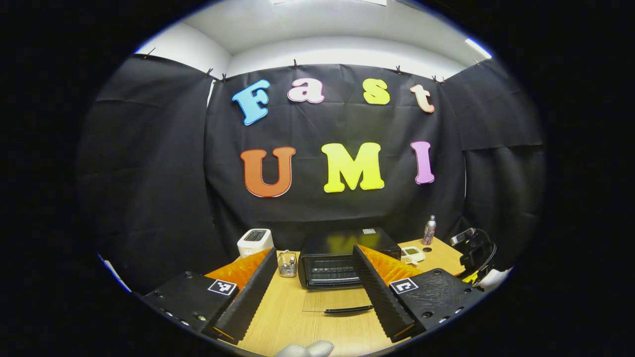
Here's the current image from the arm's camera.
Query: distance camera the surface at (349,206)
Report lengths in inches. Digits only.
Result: 31.6
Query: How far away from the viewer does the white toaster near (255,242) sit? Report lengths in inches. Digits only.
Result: 21.7
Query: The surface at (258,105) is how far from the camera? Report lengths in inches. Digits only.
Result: 31.7
